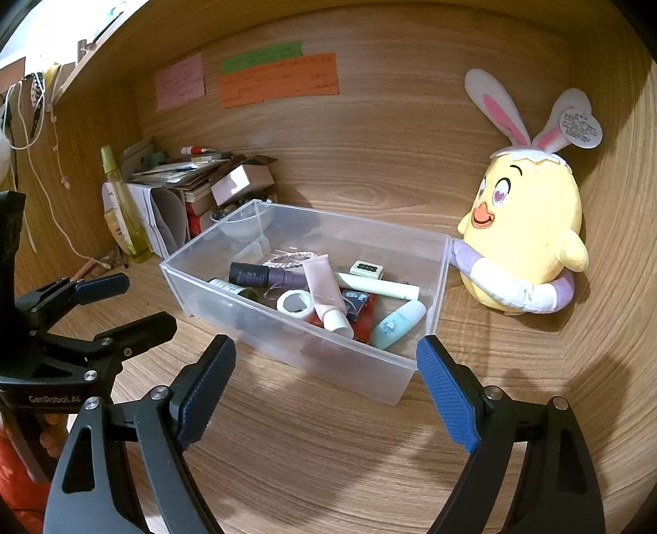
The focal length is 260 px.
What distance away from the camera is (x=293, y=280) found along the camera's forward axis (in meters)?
0.283

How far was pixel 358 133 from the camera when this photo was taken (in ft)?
1.071

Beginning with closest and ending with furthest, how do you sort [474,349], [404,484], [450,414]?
[450,414], [404,484], [474,349]

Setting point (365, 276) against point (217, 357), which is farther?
point (365, 276)

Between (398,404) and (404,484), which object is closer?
(404,484)

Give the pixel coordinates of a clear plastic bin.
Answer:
[372, 371]

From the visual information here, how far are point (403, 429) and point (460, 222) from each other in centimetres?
28.2

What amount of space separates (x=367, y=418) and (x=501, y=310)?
19.8 cm

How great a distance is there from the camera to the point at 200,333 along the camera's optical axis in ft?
0.848

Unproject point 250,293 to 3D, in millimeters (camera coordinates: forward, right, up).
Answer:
(251, -77, -26)

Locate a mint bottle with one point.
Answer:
[397,322]

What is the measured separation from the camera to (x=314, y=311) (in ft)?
0.801

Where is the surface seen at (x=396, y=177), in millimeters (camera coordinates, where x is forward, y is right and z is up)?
(346, 96, 126)

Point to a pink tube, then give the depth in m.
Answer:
(325,288), 0.254 m

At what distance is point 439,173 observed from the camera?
31.8 centimetres

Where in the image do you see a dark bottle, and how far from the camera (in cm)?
(251, 274), 27.4 cm

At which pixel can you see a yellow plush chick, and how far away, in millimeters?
(528, 227), 176 millimeters

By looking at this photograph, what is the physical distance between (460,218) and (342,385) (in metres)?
0.284

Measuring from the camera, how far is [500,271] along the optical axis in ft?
0.626

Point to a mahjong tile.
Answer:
(366, 268)

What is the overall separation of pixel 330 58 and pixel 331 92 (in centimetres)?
5.2

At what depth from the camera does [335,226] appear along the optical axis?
0.302 meters

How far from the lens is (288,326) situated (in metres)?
0.174
